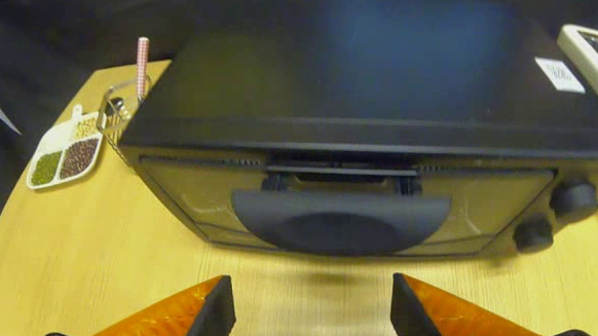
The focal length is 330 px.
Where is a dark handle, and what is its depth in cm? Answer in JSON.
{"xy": [321, 222], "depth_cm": 16.2}
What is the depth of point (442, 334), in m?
0.09
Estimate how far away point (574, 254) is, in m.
0.25
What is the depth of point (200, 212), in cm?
22.9
